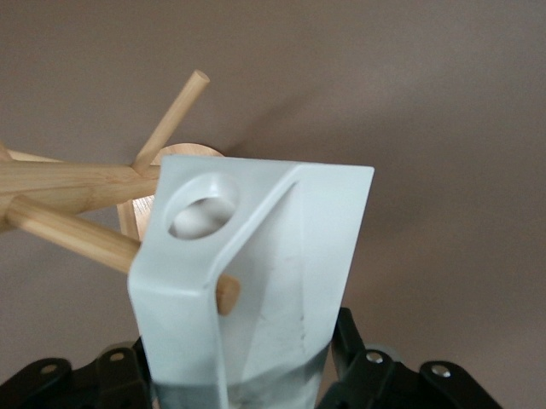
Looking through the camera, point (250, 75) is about 35 cm away.
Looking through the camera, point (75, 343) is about 37 cm away.
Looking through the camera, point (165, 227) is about 10 cm away.
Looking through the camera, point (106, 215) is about 36 cm away.
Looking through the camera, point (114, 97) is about 34 cm away.
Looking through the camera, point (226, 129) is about 35 cm away.
